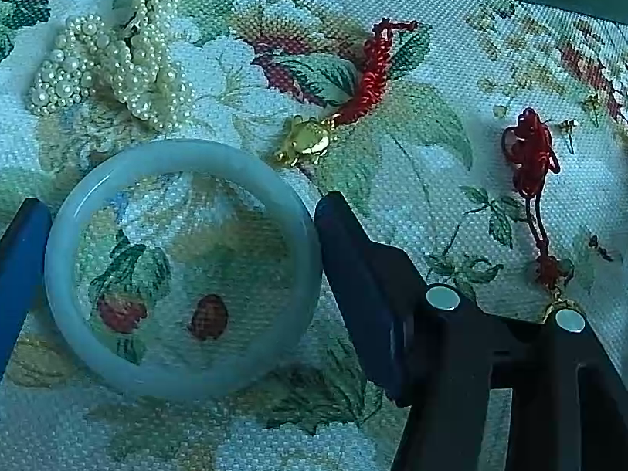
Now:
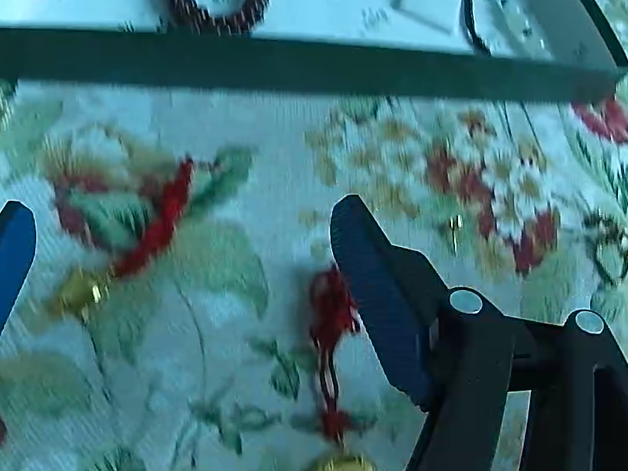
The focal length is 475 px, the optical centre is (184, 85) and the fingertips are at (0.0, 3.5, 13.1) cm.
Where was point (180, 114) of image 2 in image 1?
out of view
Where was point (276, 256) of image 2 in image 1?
[468, 115]
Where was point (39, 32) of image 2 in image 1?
out of view
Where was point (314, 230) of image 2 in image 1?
[492, 95]
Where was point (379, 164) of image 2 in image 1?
[526, 49]
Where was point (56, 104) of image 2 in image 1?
out of view
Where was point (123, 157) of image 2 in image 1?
[316, 23]
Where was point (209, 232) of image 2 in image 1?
[410, 91]
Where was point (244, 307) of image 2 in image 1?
[454, 158]
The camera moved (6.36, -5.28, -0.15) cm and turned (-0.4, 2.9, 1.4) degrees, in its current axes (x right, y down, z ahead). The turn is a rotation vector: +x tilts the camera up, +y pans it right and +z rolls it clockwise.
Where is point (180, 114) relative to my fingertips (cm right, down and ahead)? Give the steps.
Same point in image 1: out of view, so can't triangulate
Depth by eye ≈ 19.0 cm
Right of the camera = (x - centre x) * depth / focal length = (180 - 184) * 19.0 / 475 = -0.2 cm
Down from the camera = (y - centre y) * depth / focal length = (114 - 85) * 19.0 / 475 = 1.2 cm
Offset = (right, down, depth) - fingertips = (-0.2, 1.2, 19.0) - (0.0, 3.5, 13.1) = (-0.2, -2.3, 5.9) cm
Between the fingers? no
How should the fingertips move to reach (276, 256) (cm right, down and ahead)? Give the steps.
Same point in image 1: (468, 115)
Lens distortion: too large to triangulate
Depth by eye ≈ 15.6 cm
Right of the camera ≈ 3.2 cm
Down from the camera ≈ 6.0 cm
Offset = (right, down, depth) - fingertips = (3.2, 6.0, 15.6) - (0.0, 3.5, 13.1) = (3.2, 2.5, 2.5) cm
Between the fingers? no
